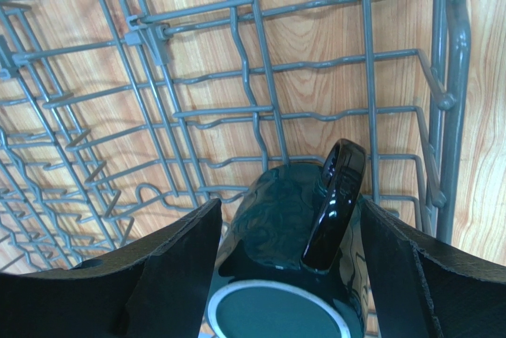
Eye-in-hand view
After spinning the image half a turn, is the dish rack located at column 51, row 248 on the right-hand side? Format: JSON
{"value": "yes"}
Discarding the one that sits lower in the picture, which of the mug handle or the dark mug is kept? Format: JSON
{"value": "the mug handle"}
